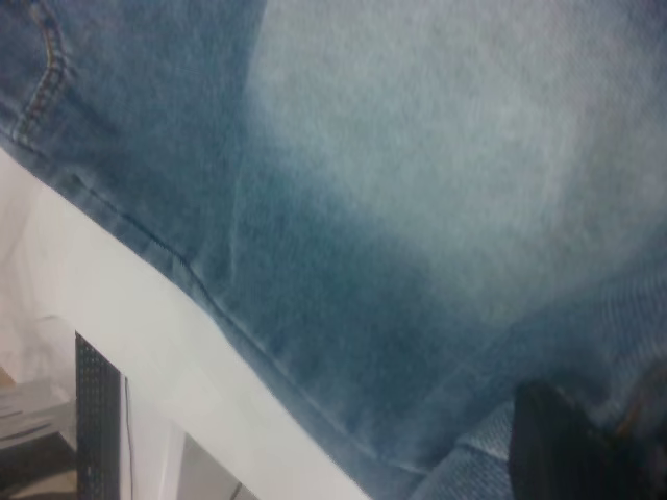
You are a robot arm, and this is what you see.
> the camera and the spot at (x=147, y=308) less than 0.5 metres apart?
yes
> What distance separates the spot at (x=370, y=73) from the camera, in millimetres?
225 millimetres
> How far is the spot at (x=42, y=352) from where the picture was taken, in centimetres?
141.7 centimetres
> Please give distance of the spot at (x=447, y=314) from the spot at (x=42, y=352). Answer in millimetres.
1385 millimetres
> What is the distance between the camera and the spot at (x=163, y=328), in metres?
0.352 metres
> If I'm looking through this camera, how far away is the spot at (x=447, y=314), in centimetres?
22.3 centimetres
